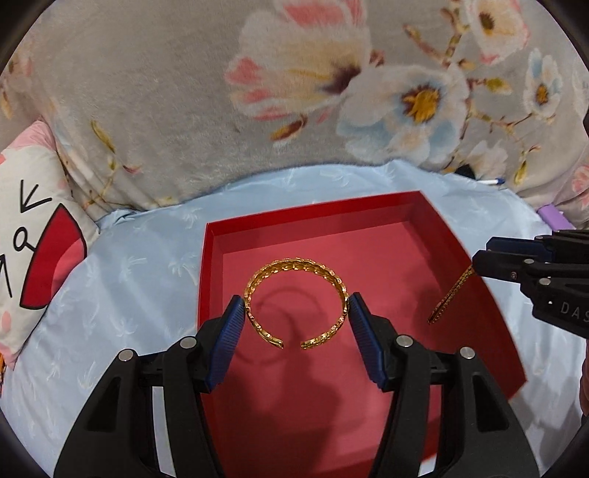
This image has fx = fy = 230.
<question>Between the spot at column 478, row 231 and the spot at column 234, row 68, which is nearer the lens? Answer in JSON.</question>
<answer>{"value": "spot at column 234, row 68"}</answer>
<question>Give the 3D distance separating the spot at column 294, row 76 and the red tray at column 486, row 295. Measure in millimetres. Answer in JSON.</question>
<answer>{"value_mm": 309}</answer>
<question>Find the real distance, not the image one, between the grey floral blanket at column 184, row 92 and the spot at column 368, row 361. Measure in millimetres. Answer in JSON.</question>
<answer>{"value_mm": 319}</answer>
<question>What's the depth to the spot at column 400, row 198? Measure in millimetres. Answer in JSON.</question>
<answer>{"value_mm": 237}</answer>
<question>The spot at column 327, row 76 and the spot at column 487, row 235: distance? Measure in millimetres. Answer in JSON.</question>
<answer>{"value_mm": 304}</answer>
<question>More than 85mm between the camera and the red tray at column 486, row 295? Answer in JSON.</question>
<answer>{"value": true}</answer>
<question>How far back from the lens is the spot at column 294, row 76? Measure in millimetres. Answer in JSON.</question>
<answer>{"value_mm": 221}</answer>
